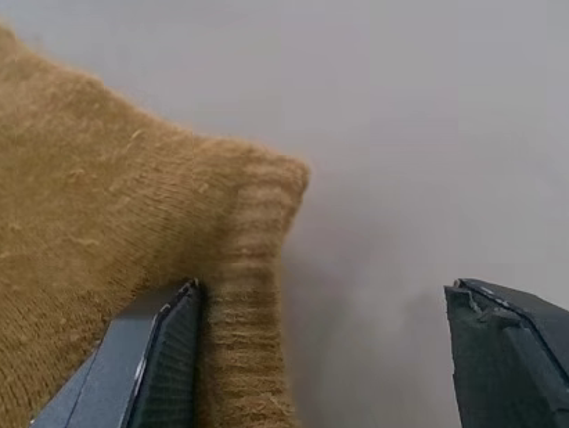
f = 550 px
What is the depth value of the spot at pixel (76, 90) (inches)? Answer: approximately 4.7in
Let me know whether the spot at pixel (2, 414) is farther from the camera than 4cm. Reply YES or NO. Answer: YES
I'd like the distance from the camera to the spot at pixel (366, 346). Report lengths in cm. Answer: approximately 11.0cm
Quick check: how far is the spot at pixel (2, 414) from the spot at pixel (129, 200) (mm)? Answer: approximately 43mm
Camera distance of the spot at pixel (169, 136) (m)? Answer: approximately 0.113m
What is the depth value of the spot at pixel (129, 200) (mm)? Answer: approximately 104mm
